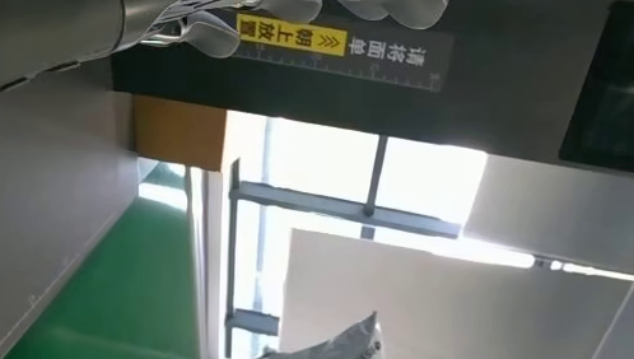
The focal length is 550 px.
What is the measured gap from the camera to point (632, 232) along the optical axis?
227.6 cm

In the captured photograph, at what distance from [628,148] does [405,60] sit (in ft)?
0.610

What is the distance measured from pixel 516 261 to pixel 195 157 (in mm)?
2252

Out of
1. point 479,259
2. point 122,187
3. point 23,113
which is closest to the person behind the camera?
point 23,113

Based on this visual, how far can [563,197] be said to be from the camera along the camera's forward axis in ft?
7.418

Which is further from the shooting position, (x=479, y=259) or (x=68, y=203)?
(x=479, y=259)

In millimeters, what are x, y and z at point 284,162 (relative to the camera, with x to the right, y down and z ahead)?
(-159, -86, 2672)

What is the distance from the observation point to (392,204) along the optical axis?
2656mm

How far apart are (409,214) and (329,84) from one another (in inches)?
89.80

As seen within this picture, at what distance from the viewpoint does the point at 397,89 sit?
1.409 ft

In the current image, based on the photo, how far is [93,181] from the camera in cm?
46.4

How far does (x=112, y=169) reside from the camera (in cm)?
50.0

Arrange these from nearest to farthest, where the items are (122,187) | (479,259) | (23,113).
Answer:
(23,113), (122,187), (479,259)

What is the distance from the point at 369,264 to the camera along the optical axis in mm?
2683

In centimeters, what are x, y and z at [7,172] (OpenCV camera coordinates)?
(-19.8, -0.5, 34.3)

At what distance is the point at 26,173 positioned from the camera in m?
0.364

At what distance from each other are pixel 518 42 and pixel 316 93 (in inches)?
6.17

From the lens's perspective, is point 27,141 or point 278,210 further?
point 278,210

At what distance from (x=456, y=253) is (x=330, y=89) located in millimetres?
2261

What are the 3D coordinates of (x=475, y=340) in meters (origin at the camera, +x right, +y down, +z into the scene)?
(0.773, 0.784, 2.750)

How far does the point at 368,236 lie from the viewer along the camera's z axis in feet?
8.868

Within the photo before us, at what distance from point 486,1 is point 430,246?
90.97 inches

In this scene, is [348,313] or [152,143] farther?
[348,313]
